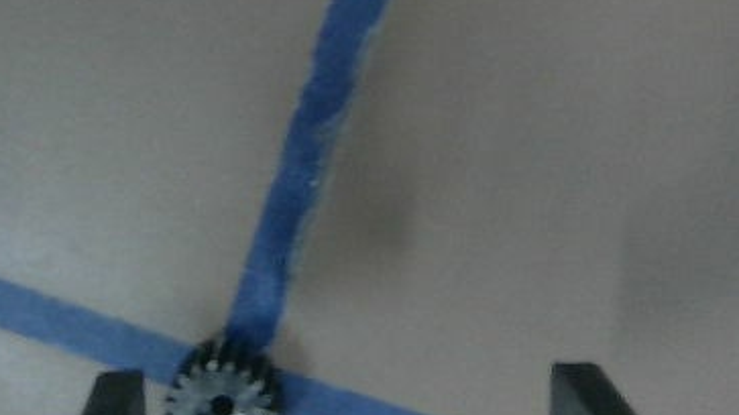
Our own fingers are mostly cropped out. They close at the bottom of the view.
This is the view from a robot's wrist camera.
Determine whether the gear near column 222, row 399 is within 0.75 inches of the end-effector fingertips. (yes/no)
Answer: No.
